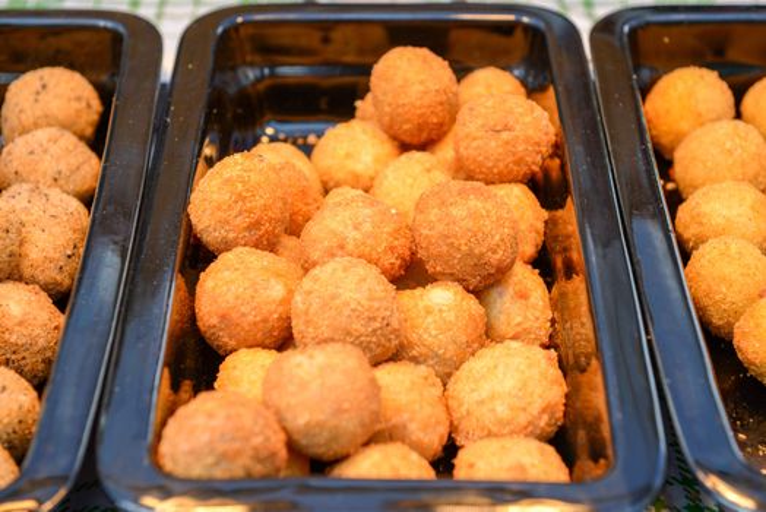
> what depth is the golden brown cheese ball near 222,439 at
42.2cm
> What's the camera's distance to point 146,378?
45.2cm
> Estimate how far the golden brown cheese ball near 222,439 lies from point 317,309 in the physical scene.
6.3cm
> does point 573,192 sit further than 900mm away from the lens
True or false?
False
